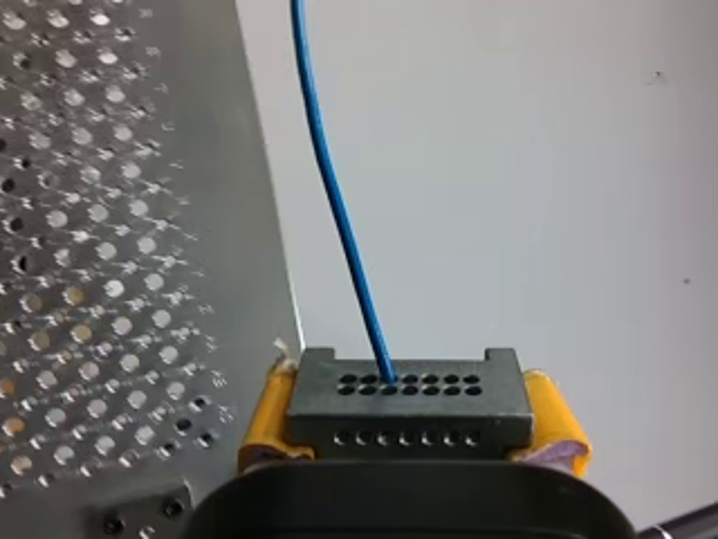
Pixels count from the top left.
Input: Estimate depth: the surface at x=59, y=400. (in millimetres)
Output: The depth is 360 millimetres.
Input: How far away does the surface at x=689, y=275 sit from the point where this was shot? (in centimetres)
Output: About 51.0 centimetres from the camera.
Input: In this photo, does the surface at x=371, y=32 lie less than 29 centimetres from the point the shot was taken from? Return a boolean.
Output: False
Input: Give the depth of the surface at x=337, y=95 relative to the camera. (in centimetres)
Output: 42.4 centimetres, roughly.
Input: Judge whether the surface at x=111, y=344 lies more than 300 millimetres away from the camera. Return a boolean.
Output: True
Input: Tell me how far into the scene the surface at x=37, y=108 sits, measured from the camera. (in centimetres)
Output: Maybe 36.0 centimetres.
